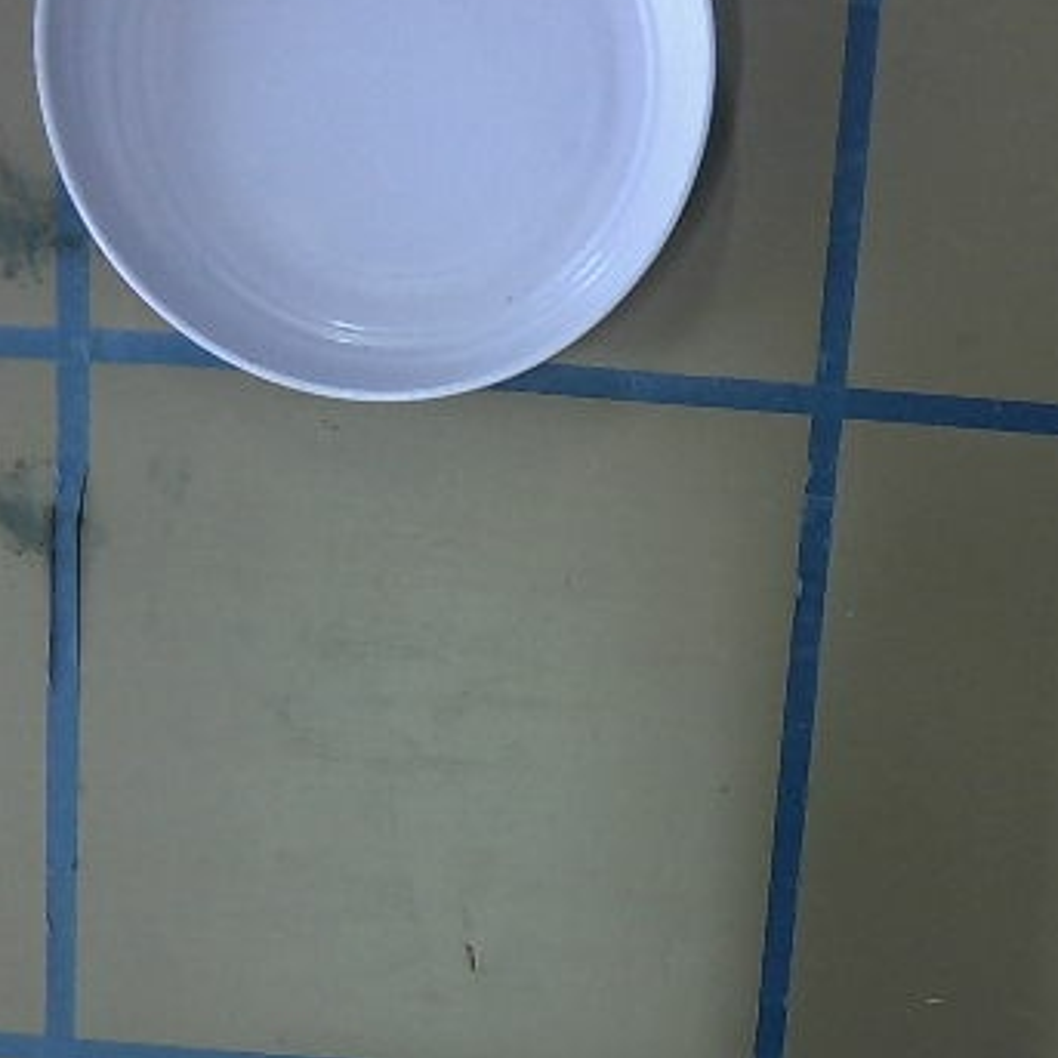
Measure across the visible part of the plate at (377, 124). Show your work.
True size ≈ 19.2 cm
Edge pixels: (50, 138), (704, 138)
Apparent size = 704 - 50 = 654 px
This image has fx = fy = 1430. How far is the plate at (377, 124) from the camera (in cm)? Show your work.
Distance from the camera = focal length * true size / apparent size = 1430 * 19.2 / 654 = 42.0 cm
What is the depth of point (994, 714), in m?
0.468
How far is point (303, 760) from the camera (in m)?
0.470
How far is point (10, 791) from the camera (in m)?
0.471
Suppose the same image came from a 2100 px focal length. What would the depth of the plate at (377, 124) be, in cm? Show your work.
Distance from the camera = focal length * true size / apparent size = 2100 * 19.2 / 654 = 61.7 cm
